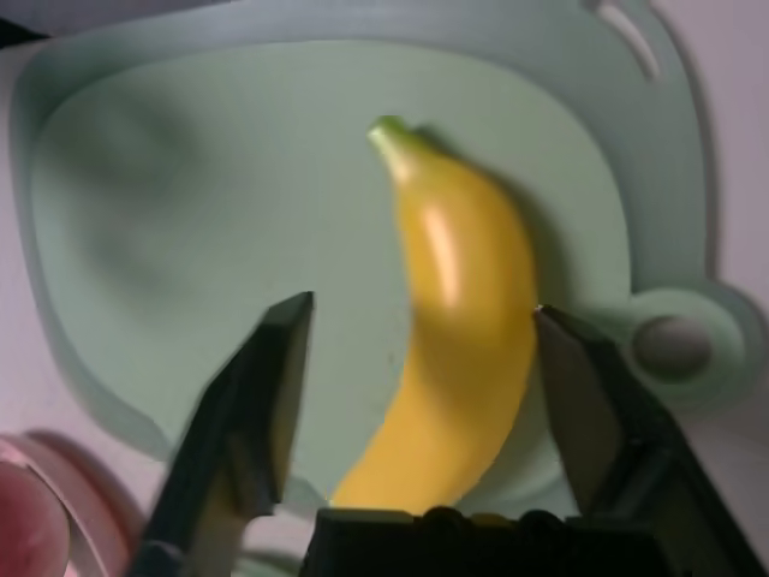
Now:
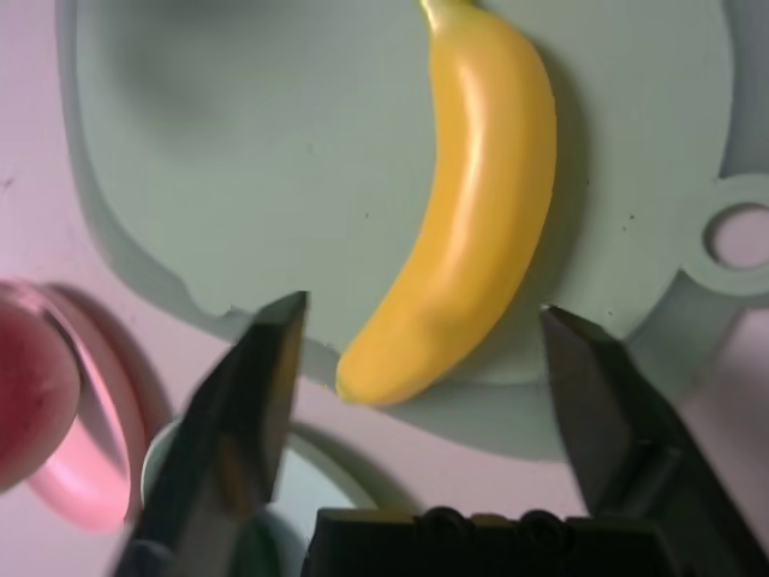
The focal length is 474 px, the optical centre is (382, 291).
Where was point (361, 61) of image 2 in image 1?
[284, 207]
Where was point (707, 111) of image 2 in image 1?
[606, 233]
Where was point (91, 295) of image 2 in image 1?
[72, 438]
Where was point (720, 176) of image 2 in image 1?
[632, 291]
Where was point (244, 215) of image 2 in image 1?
[202, 355]
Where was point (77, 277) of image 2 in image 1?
[57, 421]
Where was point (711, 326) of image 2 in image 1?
hidden
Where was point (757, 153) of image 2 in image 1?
[661, 269]
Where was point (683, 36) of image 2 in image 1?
[568, 168]
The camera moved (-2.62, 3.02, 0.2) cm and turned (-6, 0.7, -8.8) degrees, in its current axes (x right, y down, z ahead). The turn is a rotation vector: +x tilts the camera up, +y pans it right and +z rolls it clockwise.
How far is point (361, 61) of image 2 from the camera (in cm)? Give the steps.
Match in image 1: (284, 207)
Lens distortion: small
Without the rotation = (284, 207) rotated by (6, -0.7, 8.8) degrees = (294, 140)
Disparity in y = 140 - 61 = 79 px
Pixels from centre = 140 - 291 = -151 px
Depth = (focal length × move down - pixels from centre × move ahead) / disparity = (474 × 3.02 - (-151) × 0.2) / 79 = (1431.48 - (-30.2)) / 79 = 1461.68 / 79 = 18.5 cm
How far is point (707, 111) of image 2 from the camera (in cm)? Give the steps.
Match in image 1: (606, 233)
Lens distortion: small
Without the rotation = (606, 233) rotated by (6, -0.7, 8.8) degrees = (612, 218)
Disparity in y = 218 - 111 = 107 px
Pixels from centre = 218 - 291 = -73 px
Depth = (focal length × move down - pixels from centre × move ahead) / disparity = (474 × 3.02 - (-73) × 0.2) / 107 = (1431.48 - (-14.6)) / 107 = 1446.08 / 107 = 13.5 cm
